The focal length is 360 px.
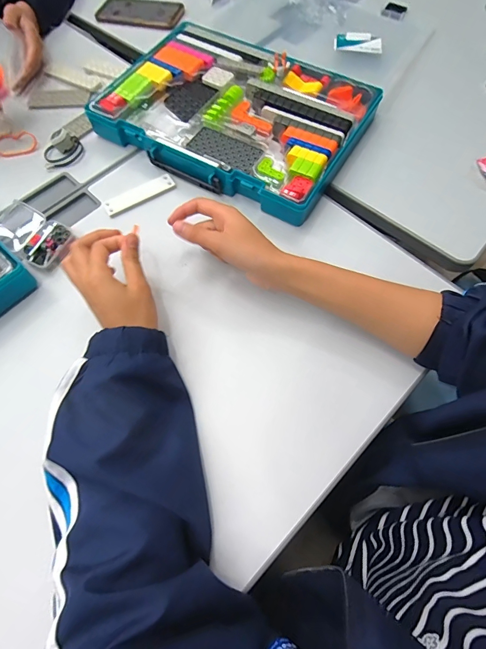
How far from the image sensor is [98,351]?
0.345 metres

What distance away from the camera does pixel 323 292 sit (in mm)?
369

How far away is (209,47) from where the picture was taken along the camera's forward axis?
0.571 metres

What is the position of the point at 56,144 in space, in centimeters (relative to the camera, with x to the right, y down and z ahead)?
(-27.5, -26.4, 52.5)

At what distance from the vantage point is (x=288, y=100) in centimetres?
51.7

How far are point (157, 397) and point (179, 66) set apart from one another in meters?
0.515

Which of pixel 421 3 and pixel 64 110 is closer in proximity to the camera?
pixel 64 110

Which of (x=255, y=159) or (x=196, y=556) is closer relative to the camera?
(x=196, y=556)

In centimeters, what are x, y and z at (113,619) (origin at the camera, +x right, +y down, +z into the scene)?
(-8.8, 20.0, 24.2)

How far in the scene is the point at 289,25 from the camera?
0.643 metres

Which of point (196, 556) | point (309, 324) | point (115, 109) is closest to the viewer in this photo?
point (196, 556)

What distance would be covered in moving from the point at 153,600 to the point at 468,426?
269mm

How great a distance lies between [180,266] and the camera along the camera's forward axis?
448 millimetres

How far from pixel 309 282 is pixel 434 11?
2.175 feet

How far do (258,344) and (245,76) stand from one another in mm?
427

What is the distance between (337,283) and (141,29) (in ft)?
2.166

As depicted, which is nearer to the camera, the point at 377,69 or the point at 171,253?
the point at 171,253

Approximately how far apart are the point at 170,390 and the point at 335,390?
17.3 cm

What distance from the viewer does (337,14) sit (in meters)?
0.649

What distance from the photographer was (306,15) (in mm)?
646

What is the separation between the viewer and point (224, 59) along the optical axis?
1.821 ft

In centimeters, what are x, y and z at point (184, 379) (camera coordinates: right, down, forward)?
(-6.4, 5.9, 38.5)

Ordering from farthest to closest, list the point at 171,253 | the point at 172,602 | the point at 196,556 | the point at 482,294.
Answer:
the point at 171,253
the point at 482,294
the point at 196,556
the point at 172,602
